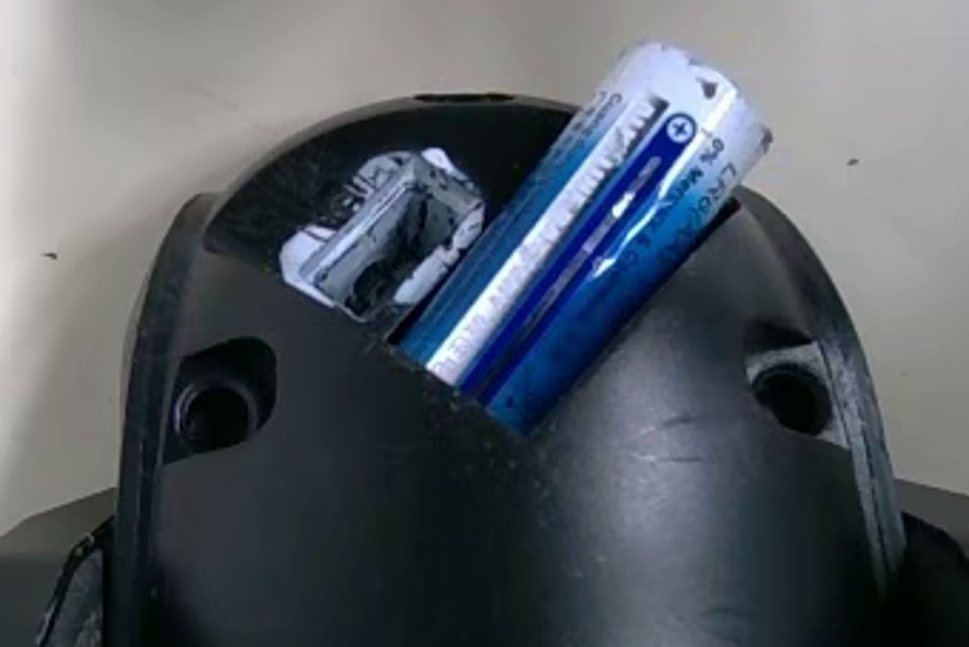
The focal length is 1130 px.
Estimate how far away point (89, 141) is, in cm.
11.8
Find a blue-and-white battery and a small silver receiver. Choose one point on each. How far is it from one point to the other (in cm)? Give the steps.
Blue-and-white battery: pixel (591, 226), depth ≈ 8.1 cm
Small silver receiver: pixel (383, 232), depth ≈ 8.6 cm
Offset in the image plane ≈ 1.5 cm
Depth offset = 8.6 - 8.1 = 0.5 cm
Total distance = √(offset in the image plane² + depth offset²) = √(1.5² + 0.5²) = 1.6 cm
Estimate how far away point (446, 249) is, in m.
0.086
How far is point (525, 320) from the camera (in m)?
0.081
